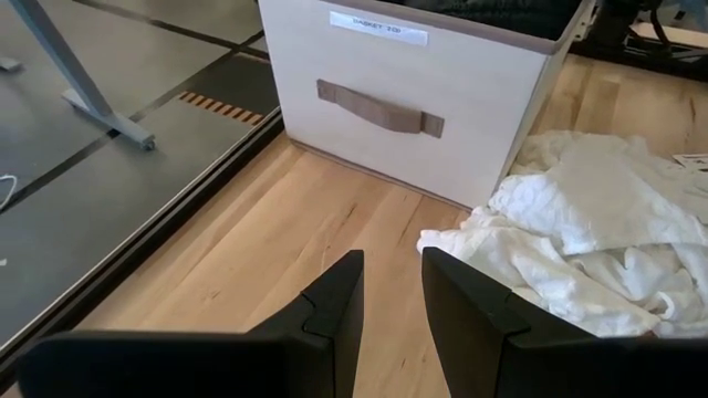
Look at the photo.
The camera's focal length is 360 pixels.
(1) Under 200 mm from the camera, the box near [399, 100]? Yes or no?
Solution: No.
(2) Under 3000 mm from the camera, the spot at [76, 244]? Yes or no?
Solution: Yes.
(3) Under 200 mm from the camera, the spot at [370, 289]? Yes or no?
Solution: No.
